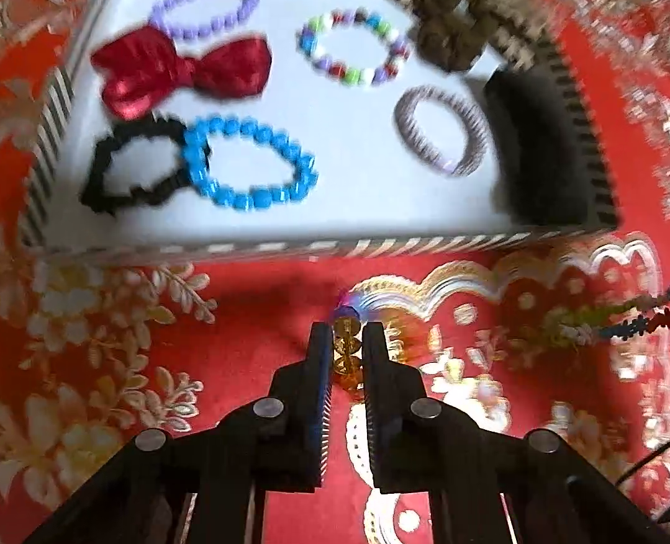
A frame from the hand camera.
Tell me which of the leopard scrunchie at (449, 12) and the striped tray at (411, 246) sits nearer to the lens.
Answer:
The striped tray
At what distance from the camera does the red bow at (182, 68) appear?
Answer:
~17.3cm
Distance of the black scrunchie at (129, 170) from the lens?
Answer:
~17.8cm
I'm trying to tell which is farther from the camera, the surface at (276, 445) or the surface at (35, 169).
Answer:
The surface at (35, 169)
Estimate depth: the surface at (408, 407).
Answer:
~8.4cm
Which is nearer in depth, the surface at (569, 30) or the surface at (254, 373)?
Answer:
The surface at (254, 373)
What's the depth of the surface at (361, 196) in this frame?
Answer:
~20.0cm
